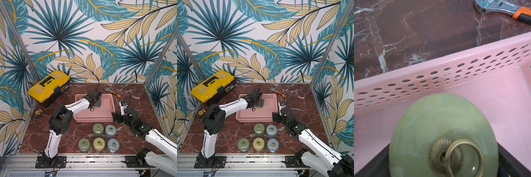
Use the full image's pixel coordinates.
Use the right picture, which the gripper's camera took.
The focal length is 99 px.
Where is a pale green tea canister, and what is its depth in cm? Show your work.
Pixel: (439, 122)
Opposite edges: (393, 134), (494, 134)
Size in pixels = 494 - 393 = 101 px
Actual size ≈ 7.5 cm
Distance from the camera = focal length * actual size / size in pixels = 99 * 7.5 / 101 = 7.4 cm
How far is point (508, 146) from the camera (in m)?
0.15
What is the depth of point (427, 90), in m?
0.15
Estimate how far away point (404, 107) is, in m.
0.16
